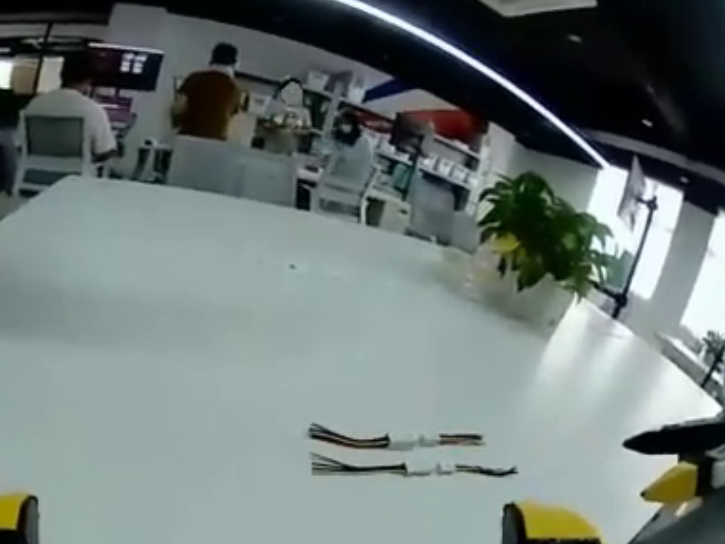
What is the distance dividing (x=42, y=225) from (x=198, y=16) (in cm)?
565.3

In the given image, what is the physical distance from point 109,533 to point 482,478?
286mm

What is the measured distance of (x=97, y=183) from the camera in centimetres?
88.2

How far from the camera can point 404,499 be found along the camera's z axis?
0.252 meters

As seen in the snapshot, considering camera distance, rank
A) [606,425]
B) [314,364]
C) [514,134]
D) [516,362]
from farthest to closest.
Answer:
[514,134]
[516,362]
[606,425]
[314,364]

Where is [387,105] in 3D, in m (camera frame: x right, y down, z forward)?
(0.493, -2.665, 6.099)

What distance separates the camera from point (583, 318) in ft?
4.253

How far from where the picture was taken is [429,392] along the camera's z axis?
1.366ft

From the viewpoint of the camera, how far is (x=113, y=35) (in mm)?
4131

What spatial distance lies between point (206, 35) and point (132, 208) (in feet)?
17.691

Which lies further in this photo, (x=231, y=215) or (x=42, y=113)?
(x=42, y=113)

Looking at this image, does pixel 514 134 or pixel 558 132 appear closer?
pixel 558 132

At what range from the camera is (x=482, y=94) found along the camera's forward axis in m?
5.949

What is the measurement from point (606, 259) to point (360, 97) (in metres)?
5.773

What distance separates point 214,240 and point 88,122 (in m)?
1.751

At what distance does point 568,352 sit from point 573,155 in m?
6.702

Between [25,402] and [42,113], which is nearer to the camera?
[25,402]

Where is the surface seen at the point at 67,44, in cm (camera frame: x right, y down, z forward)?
(-376.9, -338.7, 380.6)

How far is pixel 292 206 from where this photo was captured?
55.78 inches

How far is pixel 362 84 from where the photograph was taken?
5.830m

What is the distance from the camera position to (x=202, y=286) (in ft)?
1.566

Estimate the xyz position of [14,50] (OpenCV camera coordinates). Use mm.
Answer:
(-4430, -3356, 3332)

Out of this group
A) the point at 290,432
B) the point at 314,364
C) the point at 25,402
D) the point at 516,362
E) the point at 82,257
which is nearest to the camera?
the point at 25,402
